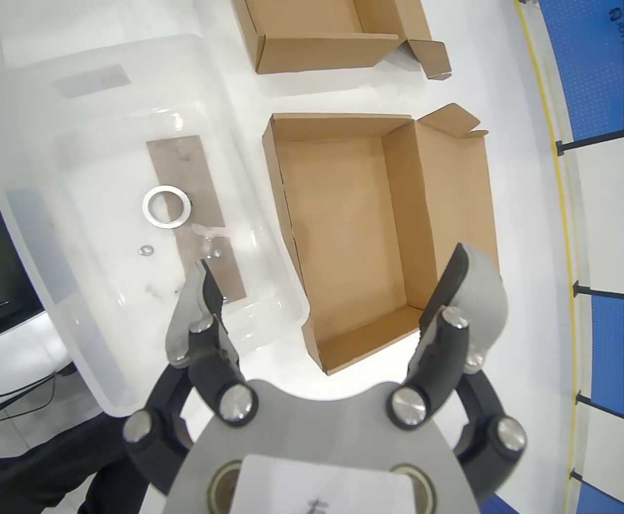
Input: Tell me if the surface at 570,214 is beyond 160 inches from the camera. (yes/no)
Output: No
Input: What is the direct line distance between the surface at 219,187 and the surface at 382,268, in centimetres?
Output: 28.6 centimetres
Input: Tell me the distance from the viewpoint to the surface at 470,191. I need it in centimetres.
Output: 45.6 centimetres
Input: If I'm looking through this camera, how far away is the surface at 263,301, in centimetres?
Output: 32.2 centimetres
